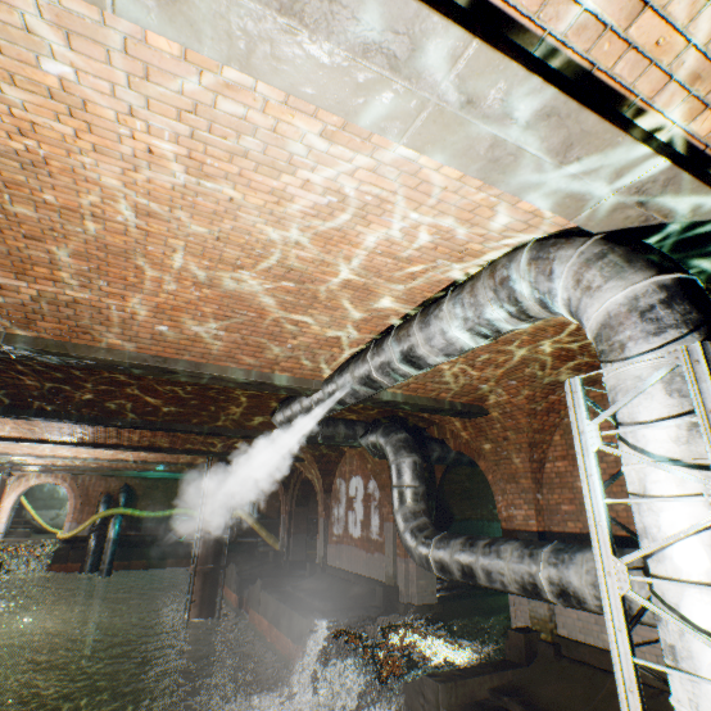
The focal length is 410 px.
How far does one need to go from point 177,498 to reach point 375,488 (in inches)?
939

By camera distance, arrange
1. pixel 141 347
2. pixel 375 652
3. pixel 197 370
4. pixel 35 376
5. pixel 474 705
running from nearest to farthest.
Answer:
pixel 141 347 < pixel 197 370 < pixel 474 705 < pixel 35 376 < pixel 375 652

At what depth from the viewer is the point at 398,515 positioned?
7.07 meters

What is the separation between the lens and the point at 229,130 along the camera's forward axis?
227 centimetres

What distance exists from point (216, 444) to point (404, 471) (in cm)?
908

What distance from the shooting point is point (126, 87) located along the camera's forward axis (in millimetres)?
2048

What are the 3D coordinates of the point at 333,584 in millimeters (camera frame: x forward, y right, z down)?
(13657, -719, 7447)

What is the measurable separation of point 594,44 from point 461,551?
5.61m

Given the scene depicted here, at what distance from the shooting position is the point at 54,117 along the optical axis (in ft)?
7.69

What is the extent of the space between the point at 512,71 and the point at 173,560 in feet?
109

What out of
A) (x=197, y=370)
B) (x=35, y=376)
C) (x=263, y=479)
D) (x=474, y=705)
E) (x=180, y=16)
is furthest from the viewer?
(x=263, y=479)

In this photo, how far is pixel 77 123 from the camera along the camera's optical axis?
7.80ft

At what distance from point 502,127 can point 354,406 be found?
786 cm

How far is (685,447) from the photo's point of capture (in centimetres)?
190

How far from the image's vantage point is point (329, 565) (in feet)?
49.4

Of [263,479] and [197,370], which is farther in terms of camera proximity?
[263,479]

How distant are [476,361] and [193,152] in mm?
4840

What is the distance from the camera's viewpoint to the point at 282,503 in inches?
802

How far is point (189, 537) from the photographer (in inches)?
899

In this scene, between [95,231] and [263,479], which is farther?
[263,479]

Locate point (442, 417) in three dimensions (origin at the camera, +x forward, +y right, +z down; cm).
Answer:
(873, 185, 131)

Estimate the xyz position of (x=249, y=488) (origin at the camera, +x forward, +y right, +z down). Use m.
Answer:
(28.17, -7.12, 8.92)

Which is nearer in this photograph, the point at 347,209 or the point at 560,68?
the point at 560,68
